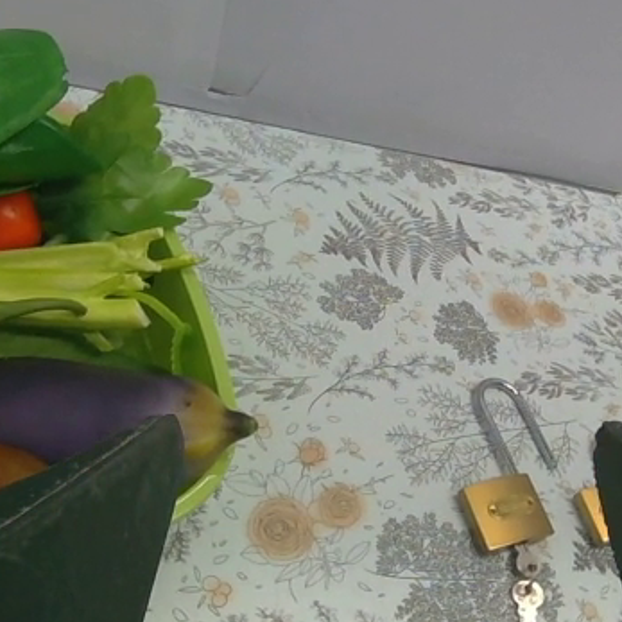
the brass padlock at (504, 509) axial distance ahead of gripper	13.5 cm
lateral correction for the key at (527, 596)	Right
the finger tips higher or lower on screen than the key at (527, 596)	Higher
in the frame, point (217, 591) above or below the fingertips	Below
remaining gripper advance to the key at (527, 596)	8.5 cm
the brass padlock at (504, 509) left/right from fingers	Right by 7.4 cm
